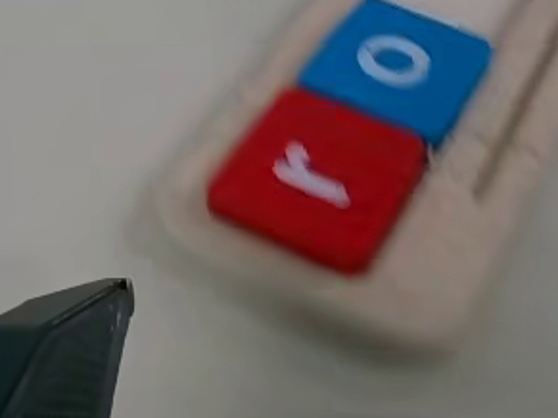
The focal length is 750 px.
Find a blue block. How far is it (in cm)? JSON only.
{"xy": [394, 62], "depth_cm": 14.9}
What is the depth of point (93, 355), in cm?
8.6
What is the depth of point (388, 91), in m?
0.14
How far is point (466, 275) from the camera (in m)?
0.13
